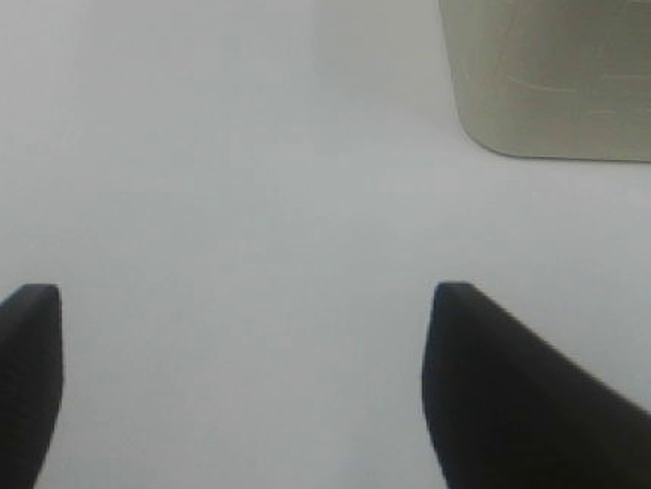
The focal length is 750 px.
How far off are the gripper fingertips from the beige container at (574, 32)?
I'd put it at 29.2 centimeters.

